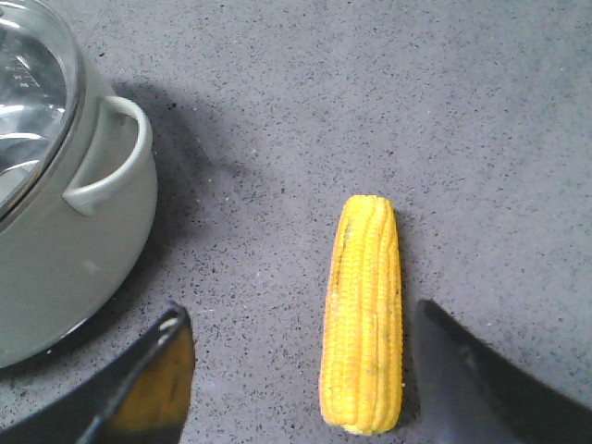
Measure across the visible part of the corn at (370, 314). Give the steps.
Real size ≈ 4.9 cm
Edge pixels: (325, 314), (401, 314)
Size in pixels = 401 - 325 = 76 px
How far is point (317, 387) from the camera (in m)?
0.31
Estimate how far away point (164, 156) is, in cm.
41.4
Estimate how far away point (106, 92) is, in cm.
28.7
